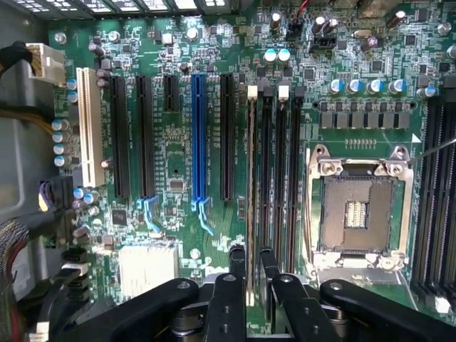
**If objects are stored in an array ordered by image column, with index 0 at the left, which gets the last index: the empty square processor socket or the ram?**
The empty square processor socket

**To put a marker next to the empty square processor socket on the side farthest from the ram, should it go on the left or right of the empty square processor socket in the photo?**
Right

